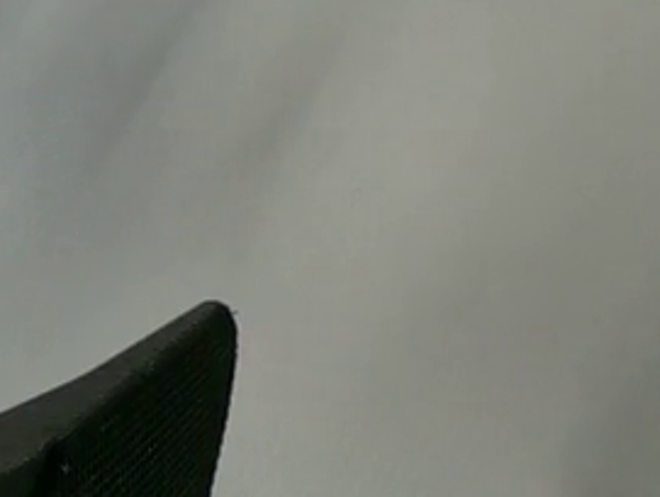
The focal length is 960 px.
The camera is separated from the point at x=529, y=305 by 33.2 centimeters.
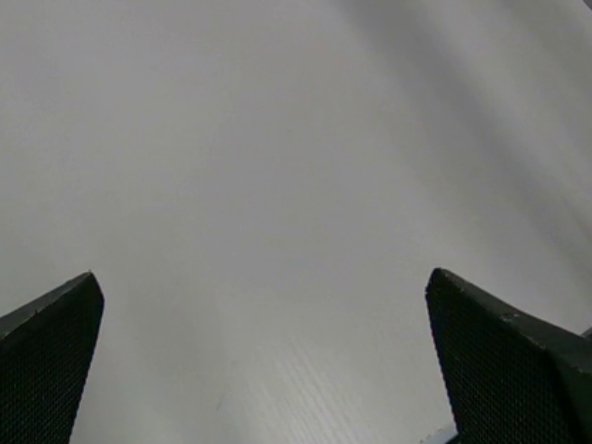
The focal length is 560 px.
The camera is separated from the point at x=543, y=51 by 57.5 centimeters.
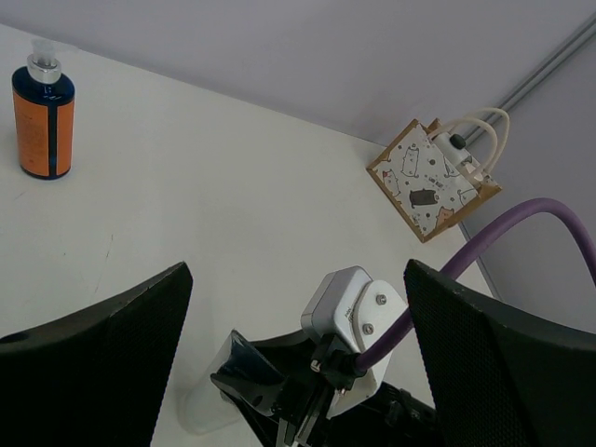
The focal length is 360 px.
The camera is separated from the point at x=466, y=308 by 9.3 centimeters.
